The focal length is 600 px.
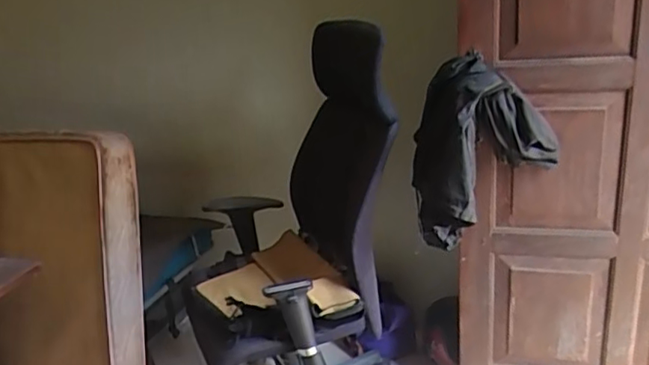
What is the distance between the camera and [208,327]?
5.547 feet

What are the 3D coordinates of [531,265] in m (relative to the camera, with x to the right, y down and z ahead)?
(0.587, 0.234, 1.693)

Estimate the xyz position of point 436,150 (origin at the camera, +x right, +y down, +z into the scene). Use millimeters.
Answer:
(294, -84, 1573)

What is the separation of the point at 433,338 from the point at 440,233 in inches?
22.60

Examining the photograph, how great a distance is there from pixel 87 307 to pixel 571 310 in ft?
4.680

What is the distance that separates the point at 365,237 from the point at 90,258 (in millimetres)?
837

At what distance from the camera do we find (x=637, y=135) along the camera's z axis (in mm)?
1499

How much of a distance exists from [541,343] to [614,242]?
0.372 m

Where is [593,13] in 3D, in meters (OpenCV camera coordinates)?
(0.637, -0.399, 1.418)

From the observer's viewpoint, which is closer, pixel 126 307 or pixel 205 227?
pixel 126 307

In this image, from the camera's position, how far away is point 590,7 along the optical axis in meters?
1.413

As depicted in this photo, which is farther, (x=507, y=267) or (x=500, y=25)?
(x=507, y=267)

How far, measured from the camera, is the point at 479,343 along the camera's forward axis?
1.838 meters

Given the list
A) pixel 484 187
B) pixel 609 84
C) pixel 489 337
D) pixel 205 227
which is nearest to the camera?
pixel 609 84

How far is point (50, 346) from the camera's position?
186.4 cm

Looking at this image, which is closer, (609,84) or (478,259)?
(609,84)

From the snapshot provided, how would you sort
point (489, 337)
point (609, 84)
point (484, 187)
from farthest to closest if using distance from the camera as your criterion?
1. point (489, 337)
2. point (484, 187)
3. point (609, 84)

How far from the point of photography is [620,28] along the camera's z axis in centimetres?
142.6

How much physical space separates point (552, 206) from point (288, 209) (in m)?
0.831

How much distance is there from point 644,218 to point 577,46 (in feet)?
1.608

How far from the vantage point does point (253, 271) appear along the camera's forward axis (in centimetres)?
188.0

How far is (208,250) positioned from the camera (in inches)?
90.09

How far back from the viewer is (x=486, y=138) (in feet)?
5.144
